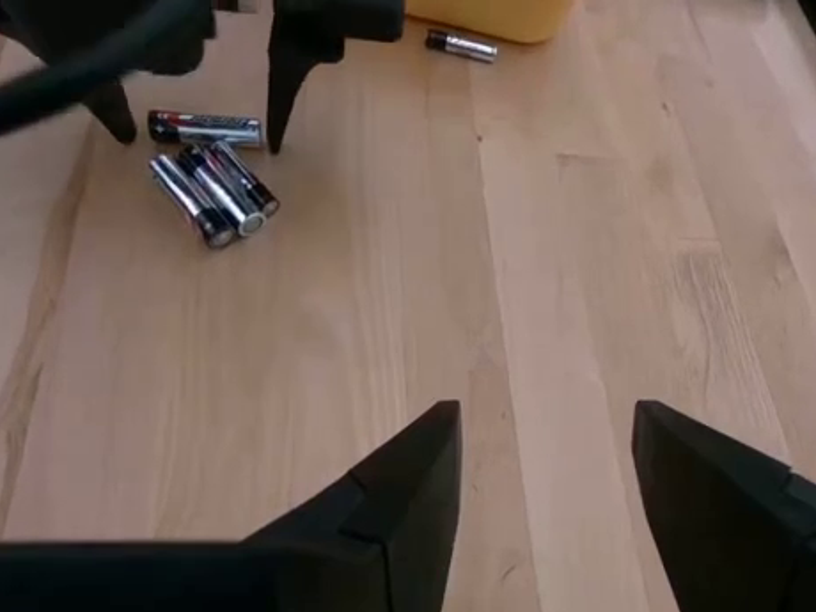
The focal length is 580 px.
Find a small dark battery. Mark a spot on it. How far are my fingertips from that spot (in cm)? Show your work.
Where the fingertips would meet: at (550, 422), depth ≈ 10.9 cm
Small dark battery: at (258, 194), depth ≈ 26.5 cm
Forward = object depth - fingertip depth = 26.5 - 10.9 = 15.6 cm
Right of the fingertips ≈ -12.0 cm
Down from the fingertips ≈ -7.9 cm
Straight-line distance = √(forward² + right² + down²) = √(15.6² + (-12.0)² + (-7.9)²) = 21.2 cm
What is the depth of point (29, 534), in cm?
19.6
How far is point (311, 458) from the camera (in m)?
0.230
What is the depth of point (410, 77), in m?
0.337
